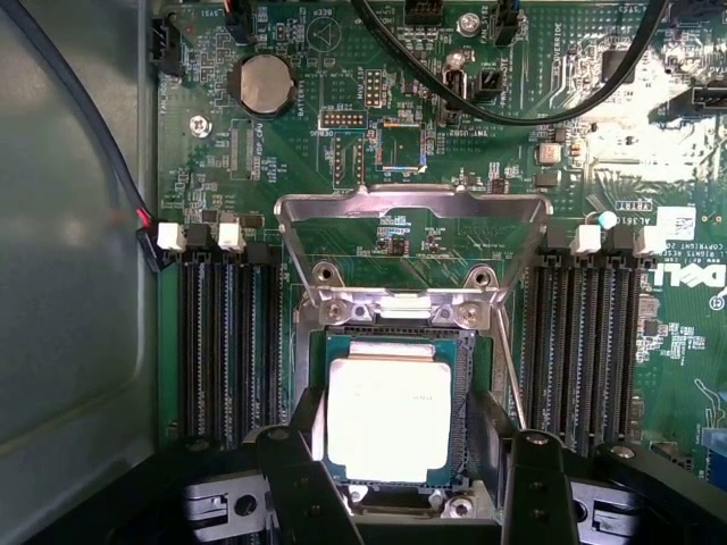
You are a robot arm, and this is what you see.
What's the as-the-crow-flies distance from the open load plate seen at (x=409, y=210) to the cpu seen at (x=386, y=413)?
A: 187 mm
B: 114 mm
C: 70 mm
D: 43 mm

C

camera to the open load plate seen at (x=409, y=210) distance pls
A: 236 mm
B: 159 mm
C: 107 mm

B

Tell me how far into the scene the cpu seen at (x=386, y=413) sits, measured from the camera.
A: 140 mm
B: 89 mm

A

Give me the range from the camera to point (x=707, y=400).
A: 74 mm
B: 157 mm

B

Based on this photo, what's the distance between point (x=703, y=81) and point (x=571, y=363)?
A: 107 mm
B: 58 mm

A

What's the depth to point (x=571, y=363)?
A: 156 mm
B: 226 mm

A

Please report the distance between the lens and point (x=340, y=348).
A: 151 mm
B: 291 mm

A

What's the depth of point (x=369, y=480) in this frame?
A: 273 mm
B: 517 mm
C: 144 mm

C

